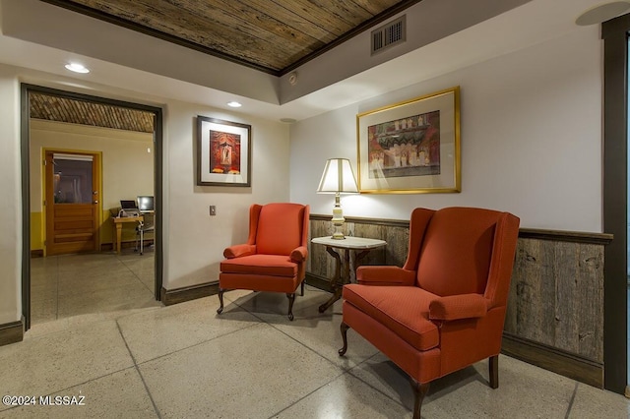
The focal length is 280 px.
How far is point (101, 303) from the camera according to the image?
10.00 feet

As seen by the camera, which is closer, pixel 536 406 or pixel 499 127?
pixel 536 406

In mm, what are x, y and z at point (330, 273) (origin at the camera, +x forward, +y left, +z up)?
(3465, -186, -786)

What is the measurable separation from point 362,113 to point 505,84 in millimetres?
1312

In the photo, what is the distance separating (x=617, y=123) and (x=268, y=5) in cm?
235

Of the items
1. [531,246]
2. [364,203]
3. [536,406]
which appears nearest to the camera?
[536,406]

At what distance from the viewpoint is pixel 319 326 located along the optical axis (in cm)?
252

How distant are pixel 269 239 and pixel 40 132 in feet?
17.5

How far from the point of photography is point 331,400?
158 cm

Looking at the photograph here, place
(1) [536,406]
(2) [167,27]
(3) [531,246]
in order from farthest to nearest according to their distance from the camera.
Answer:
(2) [167,27] > (3) [531,246] > (1) [536,406]

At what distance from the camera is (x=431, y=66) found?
2.28m

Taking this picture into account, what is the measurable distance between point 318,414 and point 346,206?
218 cm

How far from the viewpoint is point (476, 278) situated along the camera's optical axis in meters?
1.76

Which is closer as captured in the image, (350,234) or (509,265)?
(509,265)

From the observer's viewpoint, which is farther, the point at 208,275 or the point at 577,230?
the point at 208,275

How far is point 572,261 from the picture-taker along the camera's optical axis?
180 cm

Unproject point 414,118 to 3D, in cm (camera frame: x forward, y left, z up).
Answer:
(259, -91, 83)

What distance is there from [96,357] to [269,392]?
4.37 ft

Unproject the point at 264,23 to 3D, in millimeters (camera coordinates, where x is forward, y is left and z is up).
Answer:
(2275, 406, 1493)

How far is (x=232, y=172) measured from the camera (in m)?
3.50

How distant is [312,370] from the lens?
6.11 feet

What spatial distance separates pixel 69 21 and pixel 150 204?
4.61m

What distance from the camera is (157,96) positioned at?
9.65ft
